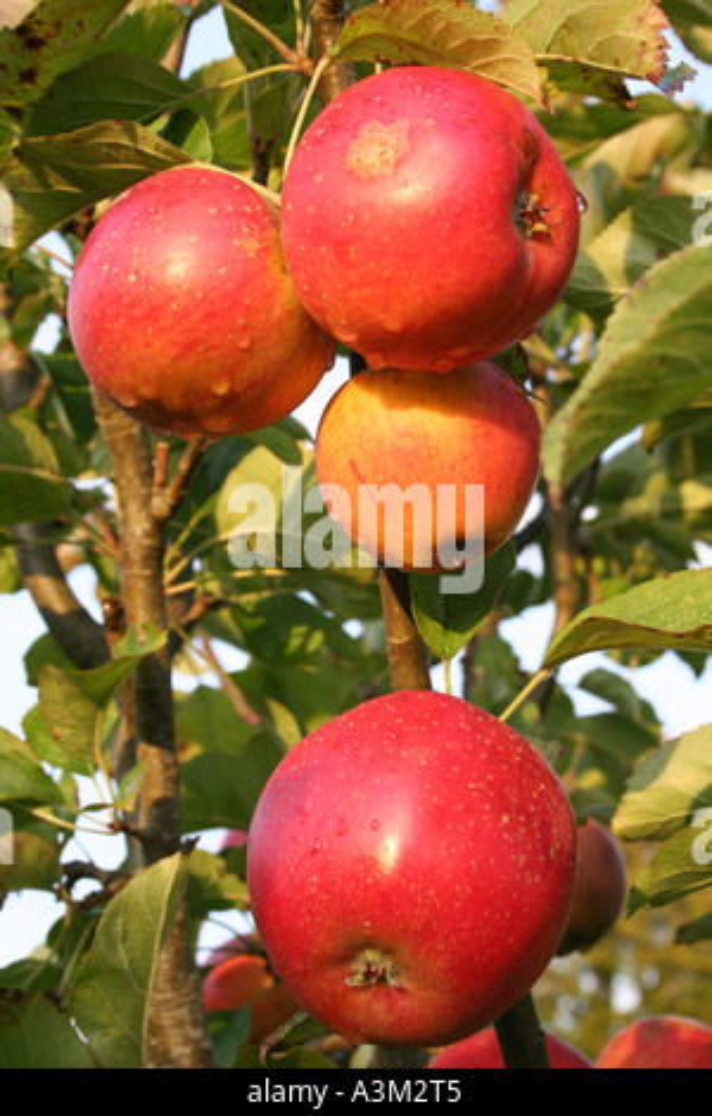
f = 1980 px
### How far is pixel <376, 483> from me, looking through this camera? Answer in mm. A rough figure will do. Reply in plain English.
The distance from the camera to pixel <376, 483> is 473 mm.

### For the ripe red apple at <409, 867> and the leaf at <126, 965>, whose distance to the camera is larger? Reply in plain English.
Between the leaf at <126, 965> and the ripe red apple at <409, 867>, the one that lies farther from the camera is the leaf.

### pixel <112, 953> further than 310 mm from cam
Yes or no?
yes

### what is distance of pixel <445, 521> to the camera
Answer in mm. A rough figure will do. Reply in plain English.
The camera's distance to pixel <445, 521> comes out to 472 mm.

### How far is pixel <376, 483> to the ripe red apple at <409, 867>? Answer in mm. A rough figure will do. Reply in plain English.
Going straight from pixel <376, 483> to the ripe red apple at <409, 867> covers 92 mm.

